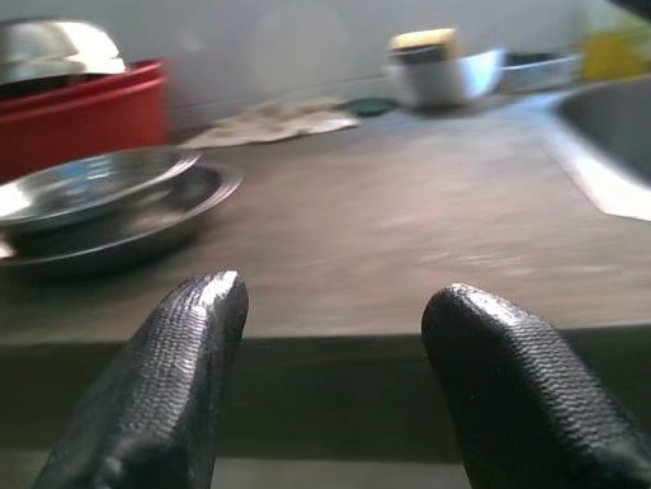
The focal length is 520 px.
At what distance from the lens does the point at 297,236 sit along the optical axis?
33.7 centimetres

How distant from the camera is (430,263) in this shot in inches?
10.80

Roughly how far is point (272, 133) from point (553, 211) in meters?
0.426

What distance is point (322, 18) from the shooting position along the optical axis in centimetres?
75.3

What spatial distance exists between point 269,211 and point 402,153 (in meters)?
0.163

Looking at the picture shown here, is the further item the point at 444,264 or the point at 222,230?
the point at 222,230

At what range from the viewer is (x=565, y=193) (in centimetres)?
33.7

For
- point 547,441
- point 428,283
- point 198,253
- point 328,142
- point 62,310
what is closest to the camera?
point 547,441

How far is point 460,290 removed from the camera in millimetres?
98

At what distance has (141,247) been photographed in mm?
331

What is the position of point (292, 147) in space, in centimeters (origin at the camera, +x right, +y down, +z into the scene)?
(-3.8, -10.9, 57.9)

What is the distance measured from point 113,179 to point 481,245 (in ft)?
0.989

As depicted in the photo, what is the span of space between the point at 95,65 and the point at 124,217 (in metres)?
0.353

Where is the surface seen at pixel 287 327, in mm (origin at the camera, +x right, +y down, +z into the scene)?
(-18, 38, 240)

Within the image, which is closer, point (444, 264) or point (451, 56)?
point (444, 264)

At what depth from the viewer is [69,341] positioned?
0.856 ft

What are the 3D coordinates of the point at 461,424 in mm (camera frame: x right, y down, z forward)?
(23, 30, 88)

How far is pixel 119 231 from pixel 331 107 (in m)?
0.476

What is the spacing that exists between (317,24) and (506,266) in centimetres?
60.7

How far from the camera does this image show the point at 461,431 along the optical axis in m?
0.088

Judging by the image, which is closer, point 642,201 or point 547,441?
point 547,441

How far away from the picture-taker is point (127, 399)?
5.9 cm

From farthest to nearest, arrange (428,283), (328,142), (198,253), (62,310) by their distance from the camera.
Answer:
(328,142) > (198,253) > (62,310) > (428,283)
